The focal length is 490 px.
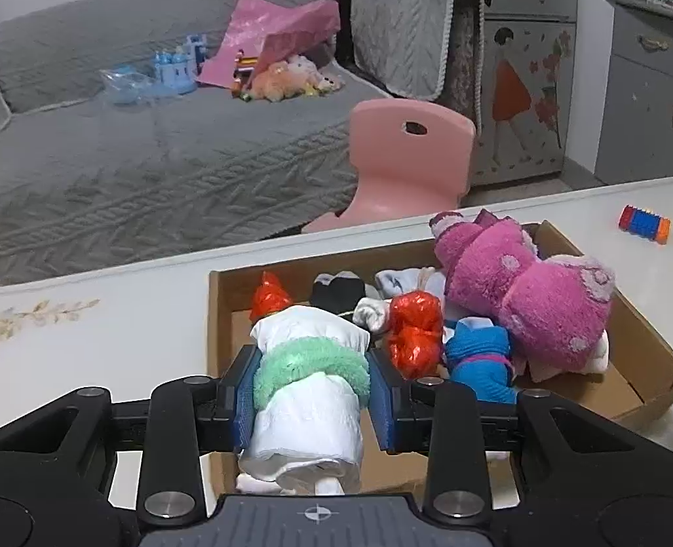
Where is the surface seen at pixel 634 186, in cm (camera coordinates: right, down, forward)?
(43.3, -12.0, 61.0)

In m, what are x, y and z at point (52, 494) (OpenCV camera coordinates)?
(-0.041, 0.033, 0.057)

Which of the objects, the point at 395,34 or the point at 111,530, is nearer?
the point at 111,530

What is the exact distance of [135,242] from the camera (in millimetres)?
1120

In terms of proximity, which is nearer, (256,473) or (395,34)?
(256,473)

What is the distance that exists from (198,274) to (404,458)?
11.48 inches

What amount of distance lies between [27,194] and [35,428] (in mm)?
1143

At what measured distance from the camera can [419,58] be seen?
105.6 centimetres

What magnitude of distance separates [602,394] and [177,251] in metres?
1.03

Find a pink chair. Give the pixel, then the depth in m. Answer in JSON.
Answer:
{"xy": [407, 155], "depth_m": 0.956}

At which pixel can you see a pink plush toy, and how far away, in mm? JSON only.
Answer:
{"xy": [522, 293], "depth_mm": 310}

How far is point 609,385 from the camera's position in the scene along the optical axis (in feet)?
1.12

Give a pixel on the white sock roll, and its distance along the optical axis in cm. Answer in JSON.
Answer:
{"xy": [302, 411], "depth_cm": 11.8}

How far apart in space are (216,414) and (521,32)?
5.015 feet

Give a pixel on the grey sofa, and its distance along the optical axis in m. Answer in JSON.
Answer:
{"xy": [121, 155], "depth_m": 1.037}

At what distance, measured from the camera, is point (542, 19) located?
128.1cm

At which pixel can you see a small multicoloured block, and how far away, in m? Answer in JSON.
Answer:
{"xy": [645, 224], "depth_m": 0.505}

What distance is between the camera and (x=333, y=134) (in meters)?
1.10

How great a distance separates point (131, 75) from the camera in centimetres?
122.9

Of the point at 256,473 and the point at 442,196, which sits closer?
the point at 256,473

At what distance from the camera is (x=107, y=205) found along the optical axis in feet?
3.45

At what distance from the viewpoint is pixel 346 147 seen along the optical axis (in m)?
1.11

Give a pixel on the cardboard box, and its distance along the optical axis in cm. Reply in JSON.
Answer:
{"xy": [653, 345], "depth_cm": 31.5}
